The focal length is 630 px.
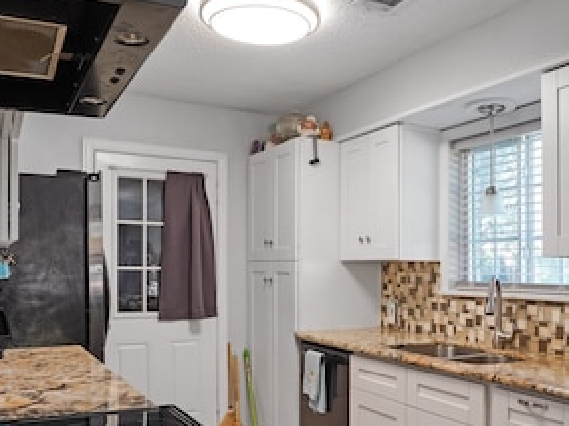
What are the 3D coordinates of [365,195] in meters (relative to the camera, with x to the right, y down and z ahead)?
(0.51, -0.10, 3.86)

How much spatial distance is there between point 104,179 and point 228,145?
91cm

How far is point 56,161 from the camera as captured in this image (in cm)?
428

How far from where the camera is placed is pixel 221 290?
461 centimetres

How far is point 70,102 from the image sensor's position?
1478mm

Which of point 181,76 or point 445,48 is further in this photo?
point 181,76

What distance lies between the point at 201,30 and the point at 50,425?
88.8 inches

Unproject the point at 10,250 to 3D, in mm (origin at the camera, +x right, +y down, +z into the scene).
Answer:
(-1396, 215, 3504)

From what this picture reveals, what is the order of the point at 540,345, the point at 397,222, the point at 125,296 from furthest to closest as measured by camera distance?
the point at 125,296
the point at 397,222
the point at 540,345

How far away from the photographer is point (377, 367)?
3089mm

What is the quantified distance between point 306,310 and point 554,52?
2.12m

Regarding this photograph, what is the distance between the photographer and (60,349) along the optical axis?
10.2ft

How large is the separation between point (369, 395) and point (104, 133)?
8.11 ft

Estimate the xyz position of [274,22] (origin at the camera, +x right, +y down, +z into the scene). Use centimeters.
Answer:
(-3, -80, 286)

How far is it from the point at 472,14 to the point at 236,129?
7.45 feet

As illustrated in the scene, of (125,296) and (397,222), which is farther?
(125,296)

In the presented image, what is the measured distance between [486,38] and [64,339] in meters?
2.66

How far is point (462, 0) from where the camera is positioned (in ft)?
9.08

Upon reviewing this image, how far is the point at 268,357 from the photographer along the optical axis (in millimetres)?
4261

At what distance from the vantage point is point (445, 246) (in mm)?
3603

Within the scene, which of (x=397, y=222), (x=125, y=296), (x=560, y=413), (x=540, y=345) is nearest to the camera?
(x=560, y=413)

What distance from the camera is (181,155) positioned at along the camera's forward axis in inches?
181

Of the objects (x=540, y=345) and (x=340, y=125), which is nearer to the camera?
(x=540, y=345)
